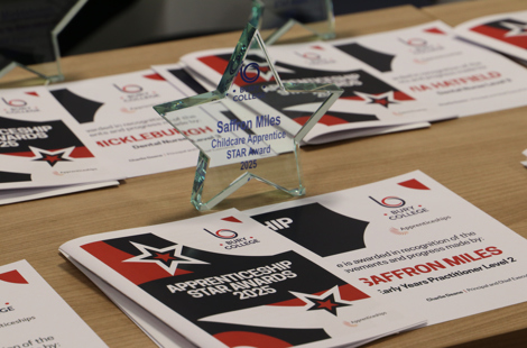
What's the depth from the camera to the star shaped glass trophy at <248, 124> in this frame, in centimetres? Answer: about 87.9 centimetres
